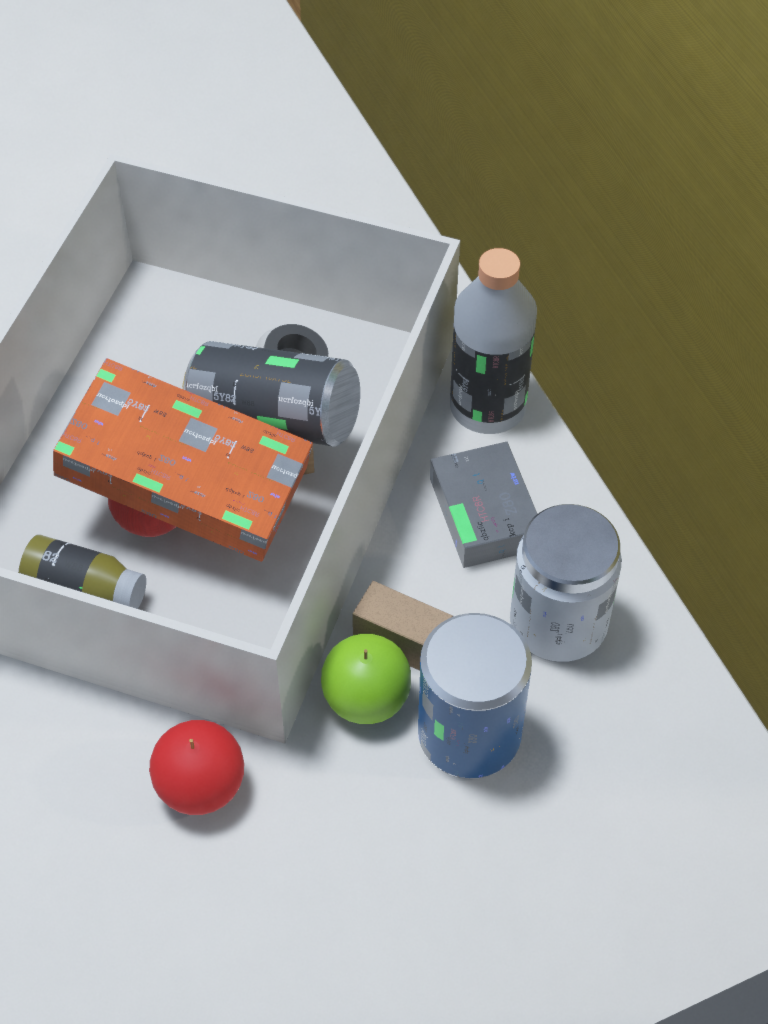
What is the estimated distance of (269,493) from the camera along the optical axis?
3.929 ft

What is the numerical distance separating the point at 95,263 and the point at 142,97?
27.6cm

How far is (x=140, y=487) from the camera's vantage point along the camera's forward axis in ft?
3.88

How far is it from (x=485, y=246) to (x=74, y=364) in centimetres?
92.0

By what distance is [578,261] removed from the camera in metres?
1.91

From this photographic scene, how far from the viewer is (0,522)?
4.212ft

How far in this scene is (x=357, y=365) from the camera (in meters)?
1.37

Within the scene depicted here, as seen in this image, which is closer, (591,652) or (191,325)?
(591,652)

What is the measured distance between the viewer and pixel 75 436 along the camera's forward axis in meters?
1.19

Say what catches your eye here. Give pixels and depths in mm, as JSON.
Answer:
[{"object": "bottle", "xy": [82, 570], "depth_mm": 1209}]

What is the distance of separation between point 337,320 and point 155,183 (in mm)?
189

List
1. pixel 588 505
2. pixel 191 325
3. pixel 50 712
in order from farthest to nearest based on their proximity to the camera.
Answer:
pixel 191 325 > pixel 588 505 > pixel 50 712

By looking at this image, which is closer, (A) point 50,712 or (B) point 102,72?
(A) point 50,712

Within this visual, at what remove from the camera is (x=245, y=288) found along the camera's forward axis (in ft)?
4.66

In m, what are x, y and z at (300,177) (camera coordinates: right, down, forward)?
(-0.076, -0.305, 1.506)

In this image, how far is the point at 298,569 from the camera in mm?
1259

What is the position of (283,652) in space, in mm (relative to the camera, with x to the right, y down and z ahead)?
(-67, 93, 1094)

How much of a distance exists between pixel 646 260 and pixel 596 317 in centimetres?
18.1
